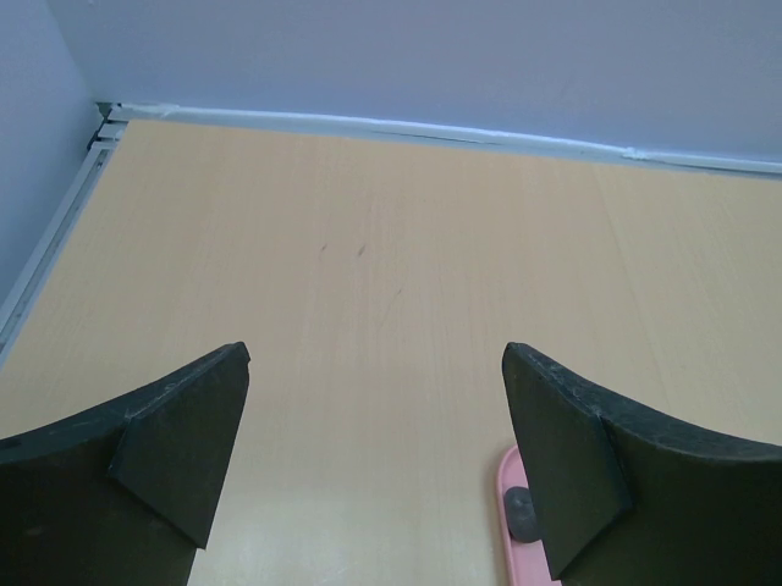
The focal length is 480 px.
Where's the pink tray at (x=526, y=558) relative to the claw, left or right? To line up with the pink tray at (x=526, y=558), the gripper must shift right.
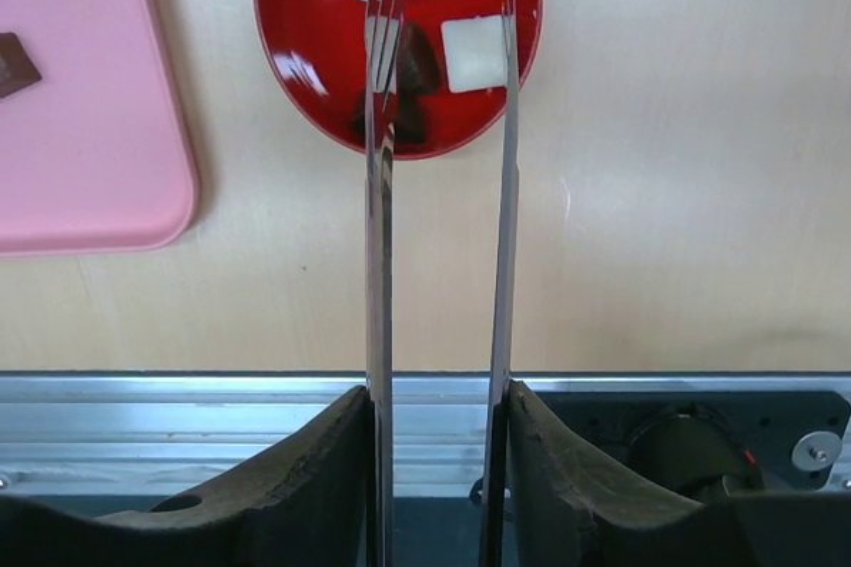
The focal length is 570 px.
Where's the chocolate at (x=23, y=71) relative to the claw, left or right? To line up with the chocolate at (x=23, y=71), the gripper must shift left.
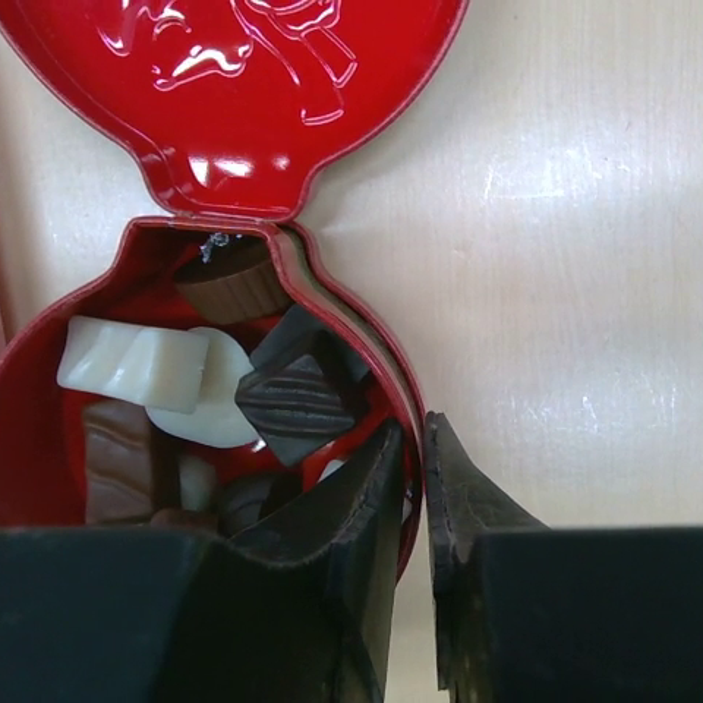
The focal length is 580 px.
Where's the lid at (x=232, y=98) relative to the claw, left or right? To line up with the lid at (x=232, y=98), the gripper must shift left.
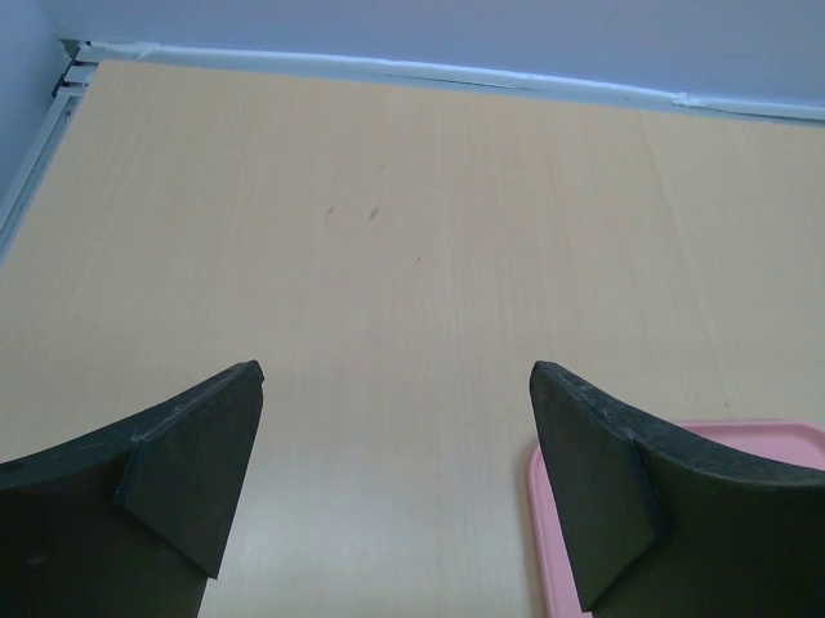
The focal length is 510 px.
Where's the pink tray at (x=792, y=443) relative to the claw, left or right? To line up with the pink tray at (x=792, y=443), the gripper must shift right.
